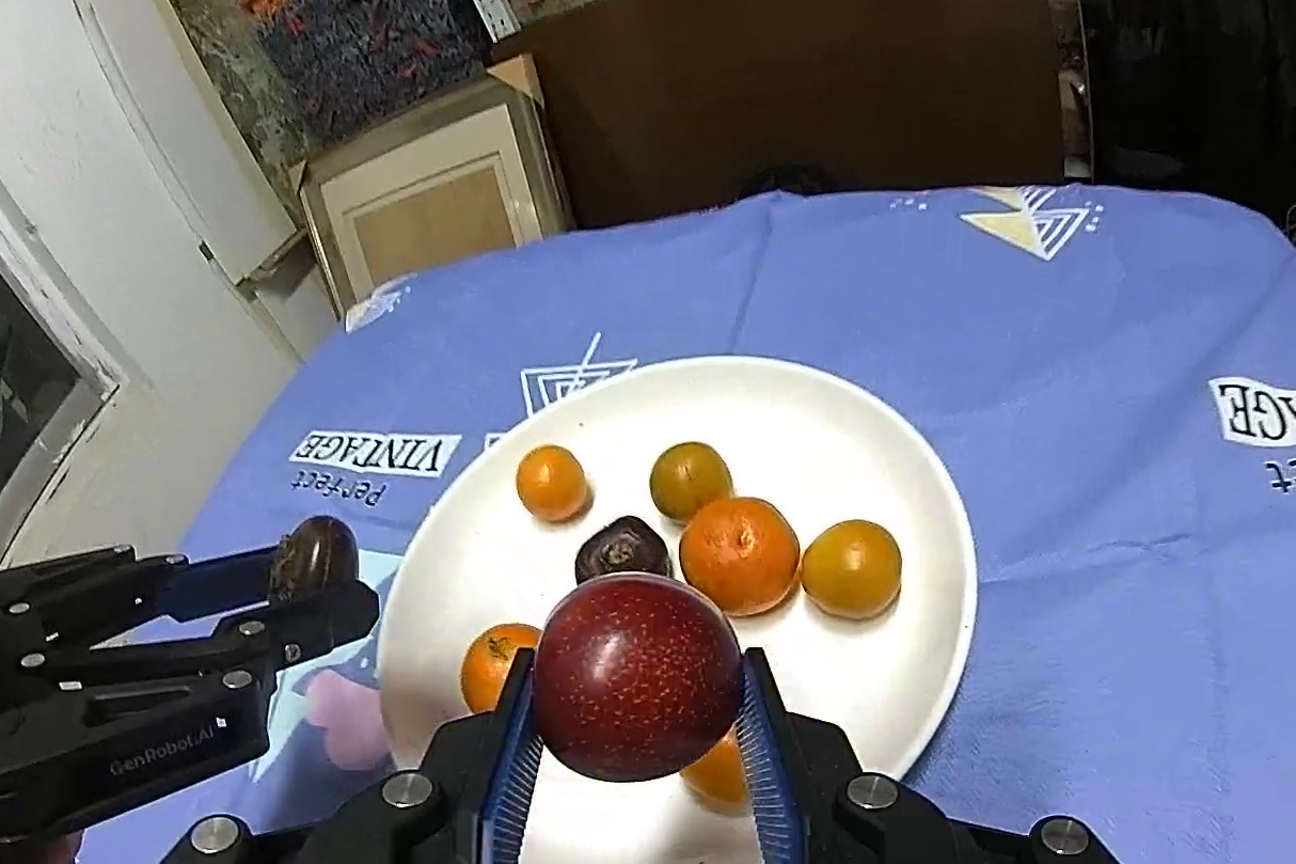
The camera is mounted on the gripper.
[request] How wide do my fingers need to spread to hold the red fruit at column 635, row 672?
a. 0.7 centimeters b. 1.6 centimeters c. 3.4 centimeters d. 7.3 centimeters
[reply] c
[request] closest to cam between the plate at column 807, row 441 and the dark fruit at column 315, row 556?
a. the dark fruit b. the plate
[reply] a
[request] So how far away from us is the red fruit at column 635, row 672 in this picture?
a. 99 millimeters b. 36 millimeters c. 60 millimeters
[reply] a
